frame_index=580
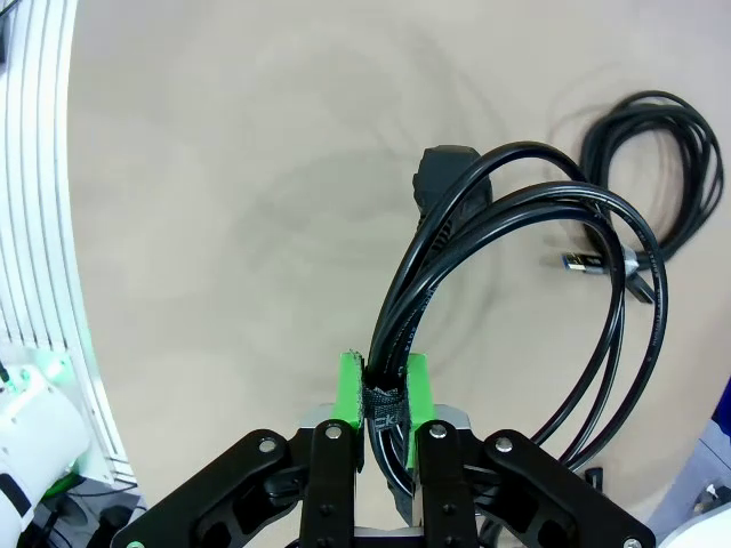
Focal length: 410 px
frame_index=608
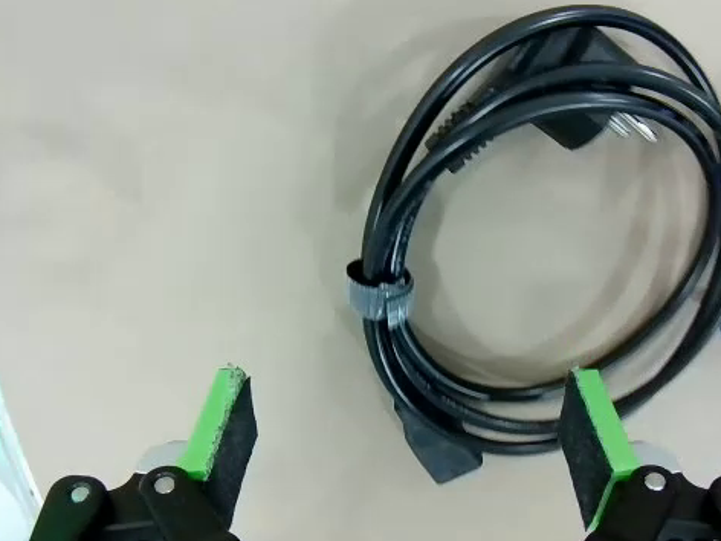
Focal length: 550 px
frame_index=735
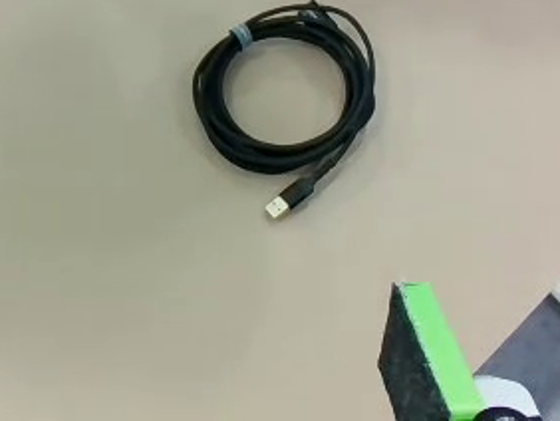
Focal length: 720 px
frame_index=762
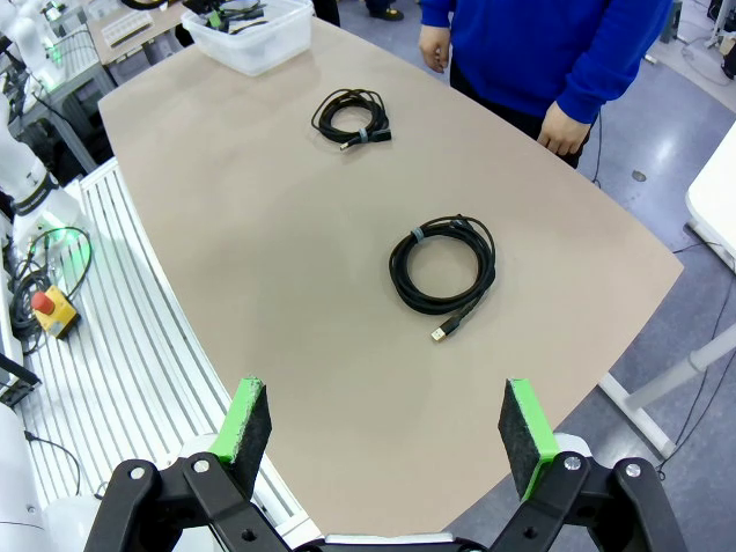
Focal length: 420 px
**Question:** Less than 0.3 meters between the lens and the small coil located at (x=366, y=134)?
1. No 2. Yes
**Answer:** 1.

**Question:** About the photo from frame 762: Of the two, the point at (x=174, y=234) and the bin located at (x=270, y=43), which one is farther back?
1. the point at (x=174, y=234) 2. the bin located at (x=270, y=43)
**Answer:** 2.

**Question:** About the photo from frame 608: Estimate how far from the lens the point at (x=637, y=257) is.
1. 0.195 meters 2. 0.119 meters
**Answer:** 1.

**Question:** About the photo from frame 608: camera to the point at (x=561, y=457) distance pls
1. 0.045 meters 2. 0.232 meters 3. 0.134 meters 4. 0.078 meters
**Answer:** 2.

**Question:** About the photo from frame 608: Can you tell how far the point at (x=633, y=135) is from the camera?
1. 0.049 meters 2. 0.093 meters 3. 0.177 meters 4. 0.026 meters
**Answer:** 3.

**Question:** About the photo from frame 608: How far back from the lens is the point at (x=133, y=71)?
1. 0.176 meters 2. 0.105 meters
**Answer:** 1.

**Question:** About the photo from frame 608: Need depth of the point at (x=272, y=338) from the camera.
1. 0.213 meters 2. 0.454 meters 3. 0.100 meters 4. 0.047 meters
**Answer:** 1.

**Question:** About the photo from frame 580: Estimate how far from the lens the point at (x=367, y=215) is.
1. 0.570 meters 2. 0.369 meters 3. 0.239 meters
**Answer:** 3.

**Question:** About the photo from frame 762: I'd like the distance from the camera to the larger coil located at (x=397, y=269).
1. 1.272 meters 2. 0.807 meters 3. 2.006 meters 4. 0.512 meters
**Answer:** 4.

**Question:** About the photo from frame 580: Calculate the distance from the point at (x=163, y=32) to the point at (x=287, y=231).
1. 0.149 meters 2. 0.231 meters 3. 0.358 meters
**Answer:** 1.

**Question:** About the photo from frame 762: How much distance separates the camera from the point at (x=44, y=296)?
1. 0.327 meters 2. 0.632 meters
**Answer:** 2.

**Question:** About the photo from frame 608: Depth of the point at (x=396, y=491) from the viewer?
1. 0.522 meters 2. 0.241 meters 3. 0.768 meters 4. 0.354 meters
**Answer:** 2.

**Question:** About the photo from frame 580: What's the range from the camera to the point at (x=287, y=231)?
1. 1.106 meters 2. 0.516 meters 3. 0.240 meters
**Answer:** 3.

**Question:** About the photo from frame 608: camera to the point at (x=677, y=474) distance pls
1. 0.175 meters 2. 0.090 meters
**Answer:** 2.

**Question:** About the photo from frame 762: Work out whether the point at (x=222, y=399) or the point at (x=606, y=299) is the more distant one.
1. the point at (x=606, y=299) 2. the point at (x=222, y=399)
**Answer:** 2.

